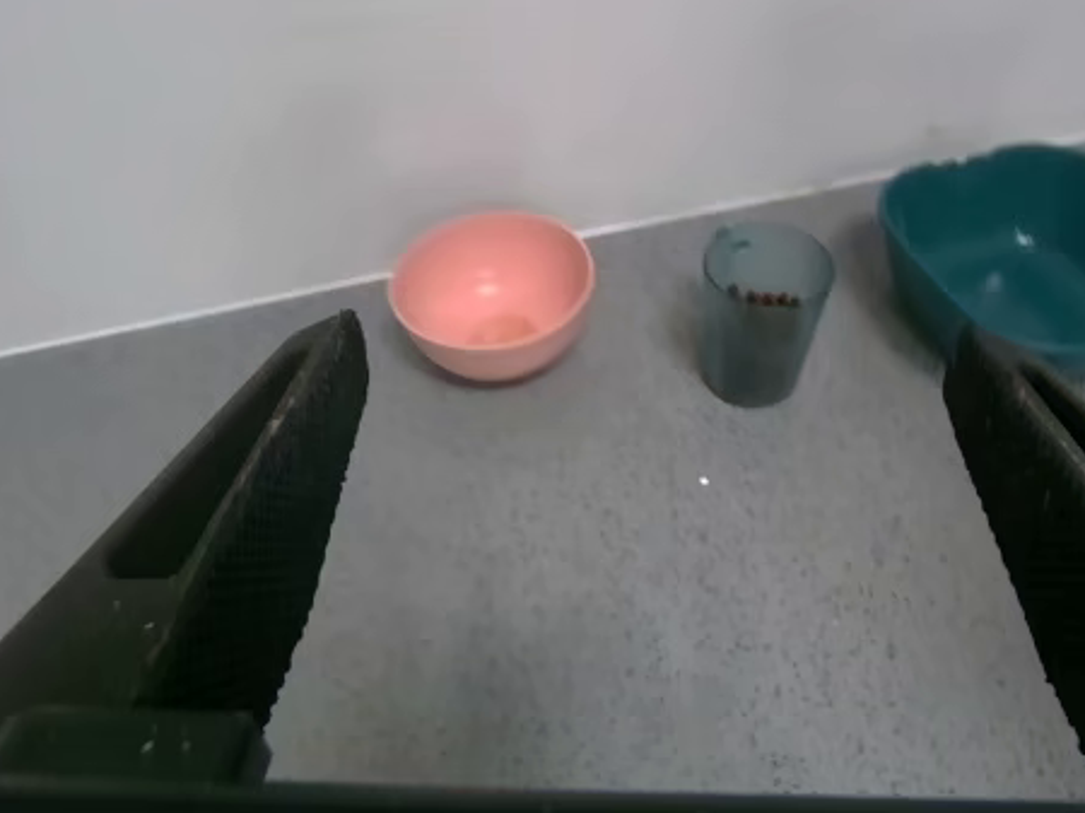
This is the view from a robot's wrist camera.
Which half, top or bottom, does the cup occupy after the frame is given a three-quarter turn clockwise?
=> top
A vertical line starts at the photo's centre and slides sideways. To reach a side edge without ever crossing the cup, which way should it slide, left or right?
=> left
